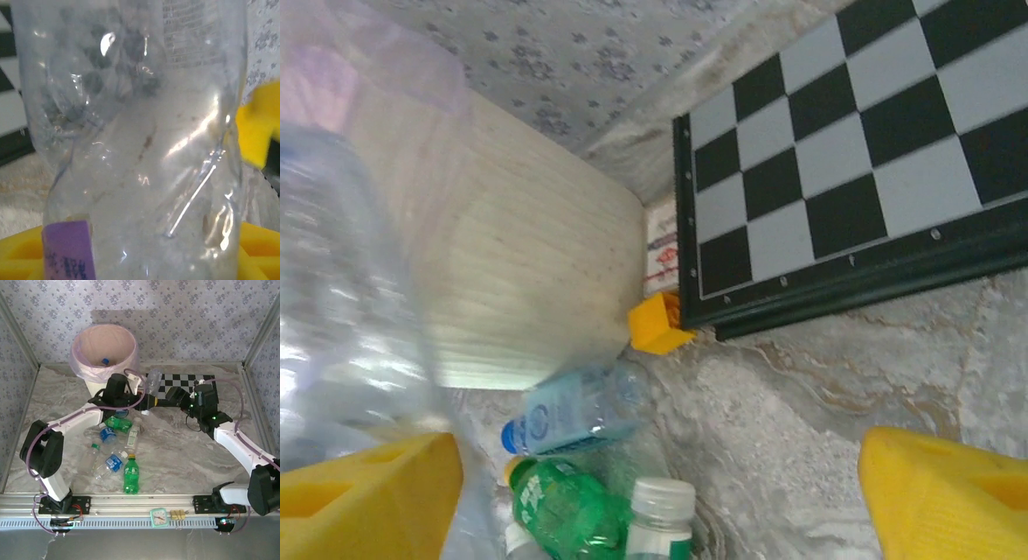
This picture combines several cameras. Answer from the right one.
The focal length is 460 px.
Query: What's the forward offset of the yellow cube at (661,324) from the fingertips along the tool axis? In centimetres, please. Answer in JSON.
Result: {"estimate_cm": 21.9}
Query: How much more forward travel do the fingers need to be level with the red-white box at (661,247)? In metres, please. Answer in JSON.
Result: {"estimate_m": 0.281}
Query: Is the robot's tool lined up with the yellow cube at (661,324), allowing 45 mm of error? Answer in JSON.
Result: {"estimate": false}
